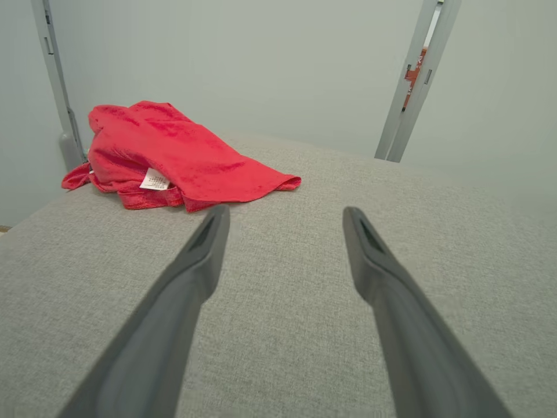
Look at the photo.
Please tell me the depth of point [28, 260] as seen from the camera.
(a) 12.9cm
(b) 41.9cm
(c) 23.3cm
(c)
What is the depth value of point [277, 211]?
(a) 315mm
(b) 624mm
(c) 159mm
(a)
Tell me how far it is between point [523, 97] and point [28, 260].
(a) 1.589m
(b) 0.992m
(b)
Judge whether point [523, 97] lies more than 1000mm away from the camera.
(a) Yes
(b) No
(b)
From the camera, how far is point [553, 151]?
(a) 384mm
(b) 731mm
(b)
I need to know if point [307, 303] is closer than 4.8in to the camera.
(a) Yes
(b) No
(b)
